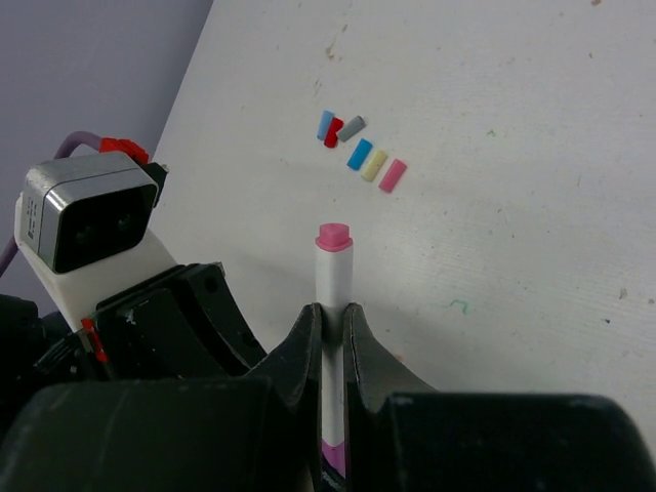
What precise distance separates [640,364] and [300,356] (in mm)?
251

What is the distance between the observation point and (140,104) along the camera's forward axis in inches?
25.50

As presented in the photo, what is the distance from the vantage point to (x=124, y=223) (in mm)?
169

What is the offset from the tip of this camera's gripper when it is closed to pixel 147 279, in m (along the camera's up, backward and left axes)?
(0.005, -0.038, 0.087)

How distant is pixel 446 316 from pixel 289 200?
0.217 m

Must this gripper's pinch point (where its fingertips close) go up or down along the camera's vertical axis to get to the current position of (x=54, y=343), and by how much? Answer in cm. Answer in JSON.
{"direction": "down", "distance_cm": 3.0}

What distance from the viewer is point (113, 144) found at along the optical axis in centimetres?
17.6

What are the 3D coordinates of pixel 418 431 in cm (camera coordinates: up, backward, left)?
(-1.4, -3.2, -0.7)

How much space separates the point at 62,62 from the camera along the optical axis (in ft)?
1.819

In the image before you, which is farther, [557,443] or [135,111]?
[135,111]

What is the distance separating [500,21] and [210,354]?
0.370 m

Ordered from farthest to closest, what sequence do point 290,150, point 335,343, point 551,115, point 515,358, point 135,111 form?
point 135,111, point 290,150, point 551,115, point 515,358, point 335,343

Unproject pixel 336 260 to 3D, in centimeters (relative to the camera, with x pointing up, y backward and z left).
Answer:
(-0.3, -13.1, 0.0)

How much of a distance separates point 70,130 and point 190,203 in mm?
220

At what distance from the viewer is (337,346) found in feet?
0.469

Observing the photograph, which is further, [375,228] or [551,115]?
[375,228]

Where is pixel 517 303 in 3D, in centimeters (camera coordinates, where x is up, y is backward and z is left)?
(-3.8, -29.4, -13.2)

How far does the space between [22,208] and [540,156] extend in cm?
32.5

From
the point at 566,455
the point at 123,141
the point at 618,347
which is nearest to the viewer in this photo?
the point at 566,455

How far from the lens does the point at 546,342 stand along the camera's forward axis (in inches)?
10.90

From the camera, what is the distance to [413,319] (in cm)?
33.4

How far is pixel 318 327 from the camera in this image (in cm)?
12.3

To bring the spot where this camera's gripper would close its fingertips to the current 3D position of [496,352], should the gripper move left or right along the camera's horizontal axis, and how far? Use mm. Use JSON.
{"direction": "right", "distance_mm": 119}

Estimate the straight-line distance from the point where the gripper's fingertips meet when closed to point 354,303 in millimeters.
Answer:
8

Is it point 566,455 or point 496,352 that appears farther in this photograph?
point 496,352

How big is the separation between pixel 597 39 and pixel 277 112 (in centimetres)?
33.2

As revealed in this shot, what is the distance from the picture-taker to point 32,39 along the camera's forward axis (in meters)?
0.524
